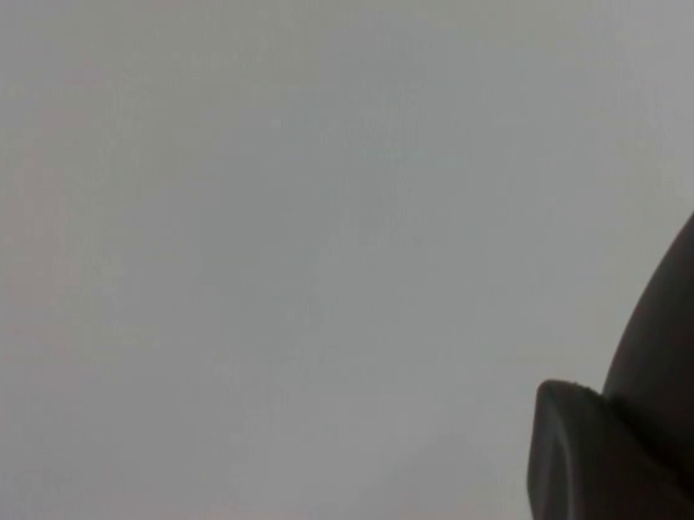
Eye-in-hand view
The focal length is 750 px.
<question>Compute the depth of the surface at column 657, row 40 in camera coordinates. No need to be exact.</question>
<answer>About 0.34 m</answer>
<question>Distance, the surface at column 446, row 288 to the surface at column 253, row 148? No need to be exact.</question>
<answer>About 0.11 m</answer>
<question>What's the spatial distance between the surface at column 608, row 223 and the surface at column 657, row 40? No need to be exact.</question>
<answer>About 0.08 m</answer>
<question>What's the distance to the surface at column 446, row 288 from the camera position? No need to be exact.</question>
<answer>About 0.34 m</answer>
<question>Is it the case that the surface at column 563, row 430 lies farther from the camera than the surface at column 679, row 0? True or false?</question>
<answer>False</answer>
<question>What distance is the surface at column 253, row 148 from the camera at? No need to be exact.</question>
<answer>About 0.33 m</answer>
<question>Depth of the surface at column 536, row 171 from the viewer? No need to be exact.</question>
<answer>About 0.34 m</answer>
